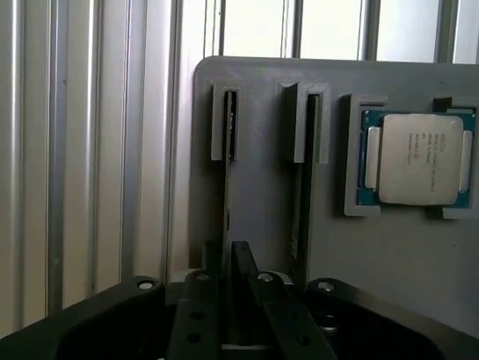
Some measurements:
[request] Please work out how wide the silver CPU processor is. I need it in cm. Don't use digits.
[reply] Five centimetres
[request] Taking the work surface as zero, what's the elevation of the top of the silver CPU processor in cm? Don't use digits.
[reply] Two centimetres
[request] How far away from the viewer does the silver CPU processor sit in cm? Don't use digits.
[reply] Sixteen centimetres
